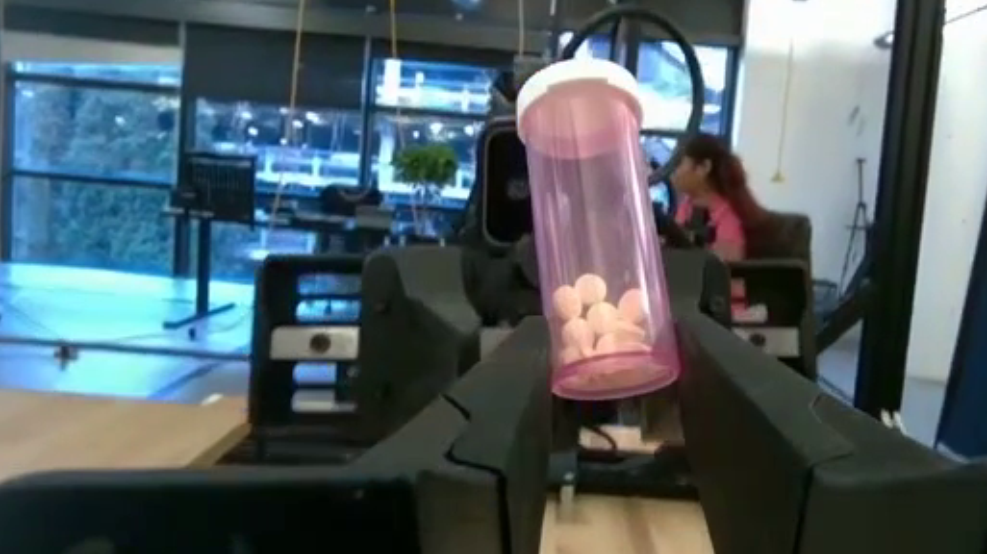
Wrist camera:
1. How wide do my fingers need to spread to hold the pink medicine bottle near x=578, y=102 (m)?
About 0.021 m.
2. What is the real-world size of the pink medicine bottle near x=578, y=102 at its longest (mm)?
About 63 mm.
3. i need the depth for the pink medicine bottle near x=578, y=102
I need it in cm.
About 11.7 cm.
